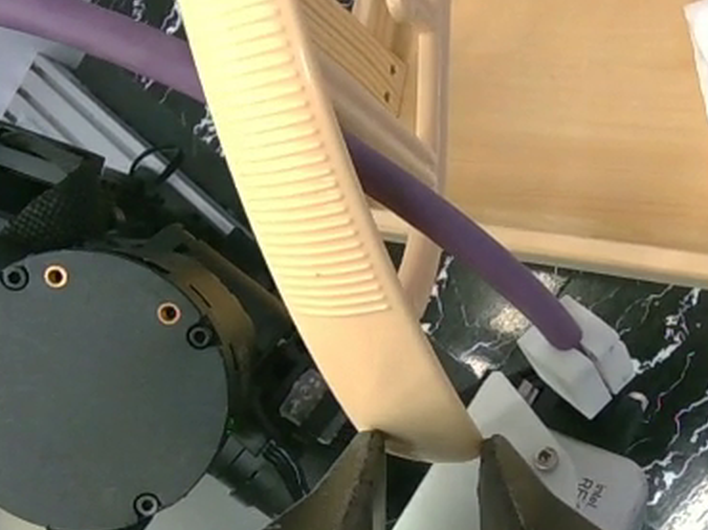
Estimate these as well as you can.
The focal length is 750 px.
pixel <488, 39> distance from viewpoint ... 59.5 centimeters.
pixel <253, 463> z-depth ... 21.5 centimeters.
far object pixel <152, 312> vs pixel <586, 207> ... Pixel <586, 207>.
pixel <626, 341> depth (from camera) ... 50.8 centimeters.
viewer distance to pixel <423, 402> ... 14.5 centimeters.
